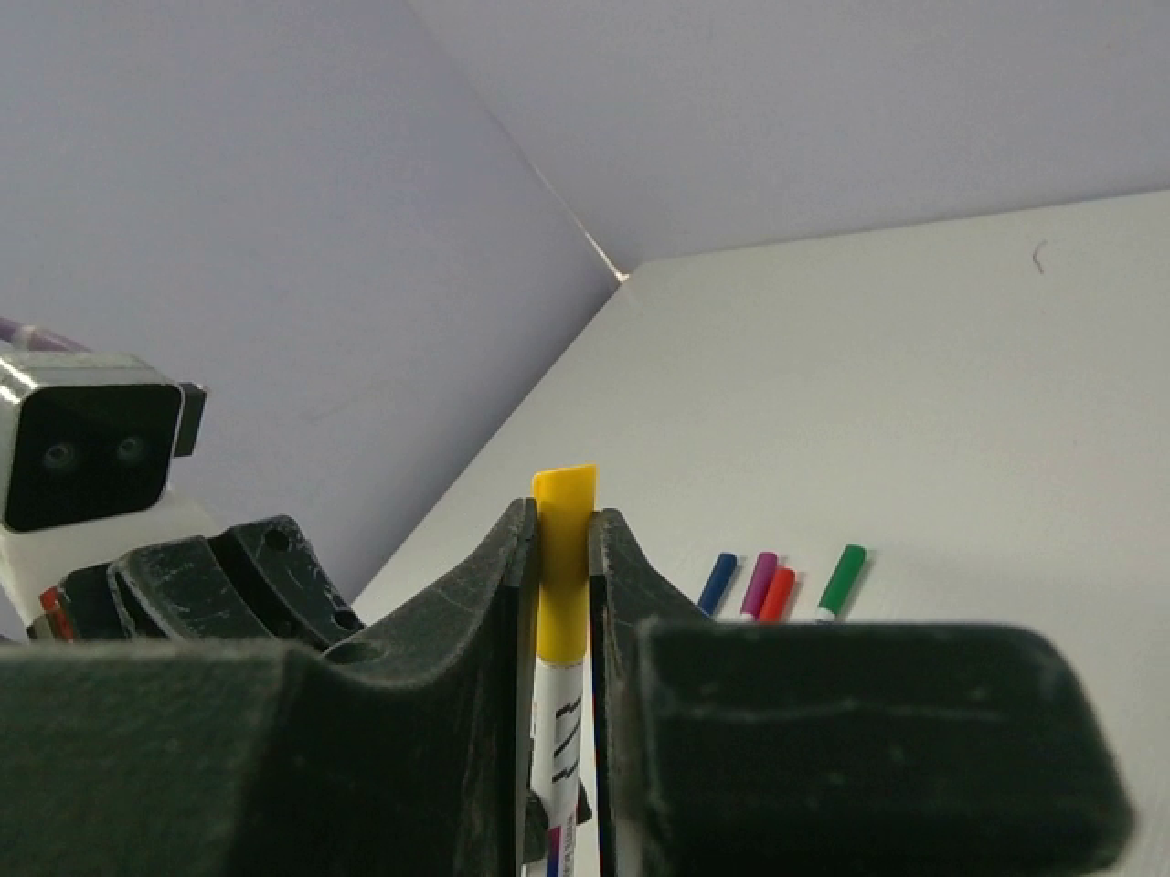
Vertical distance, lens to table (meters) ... 0.329
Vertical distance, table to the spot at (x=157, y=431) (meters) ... 0.299
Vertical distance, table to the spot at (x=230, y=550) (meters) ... 0.267
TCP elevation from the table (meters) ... 0.245
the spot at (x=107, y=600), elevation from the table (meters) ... 0.284
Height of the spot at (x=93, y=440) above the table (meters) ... 0.310
